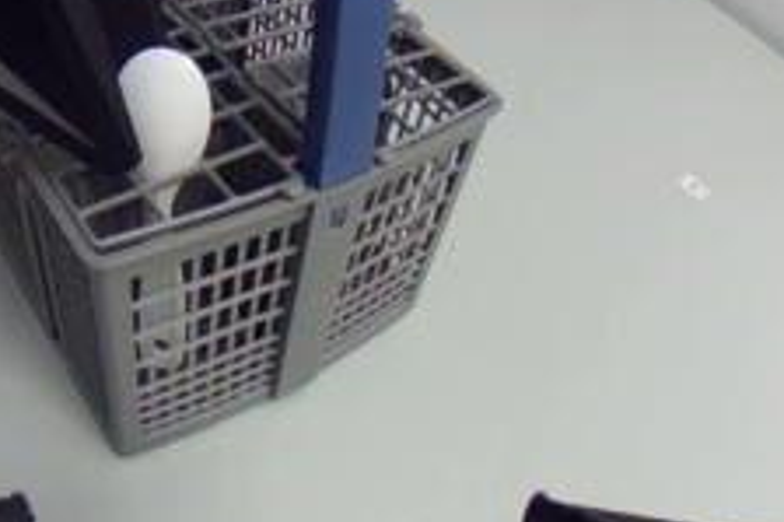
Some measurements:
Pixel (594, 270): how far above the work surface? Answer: 0.0 centimetres
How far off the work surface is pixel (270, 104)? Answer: 12.0 centimetres
